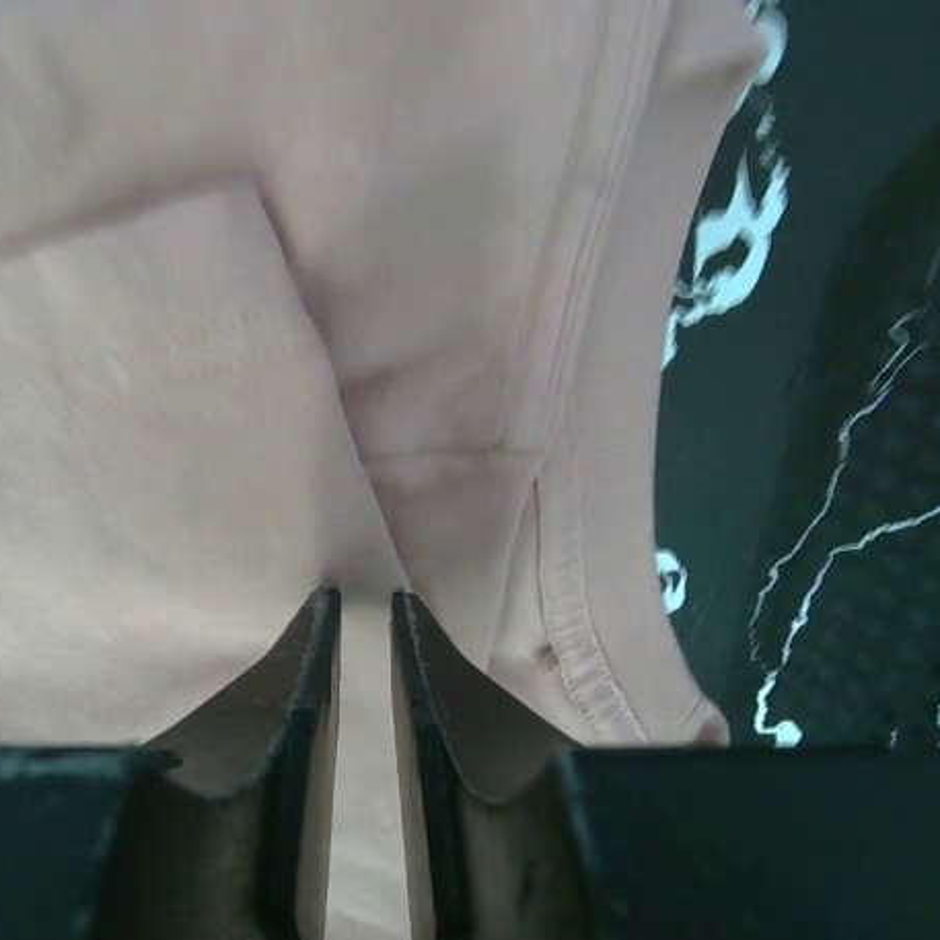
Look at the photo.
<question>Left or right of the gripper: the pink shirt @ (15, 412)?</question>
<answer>Left, no doubt.</answer>
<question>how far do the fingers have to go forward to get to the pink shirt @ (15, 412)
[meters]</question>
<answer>0.016 metres or so.</answer>
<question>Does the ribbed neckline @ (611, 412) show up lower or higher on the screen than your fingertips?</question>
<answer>In the camera image, the ribbed neckline @ (611, 412) appears higher than the fingertips.</answer>
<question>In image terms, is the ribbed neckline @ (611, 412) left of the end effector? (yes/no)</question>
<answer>no</answer>
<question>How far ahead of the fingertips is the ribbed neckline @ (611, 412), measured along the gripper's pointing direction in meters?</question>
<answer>Approximately 0.034 metres.</answer>
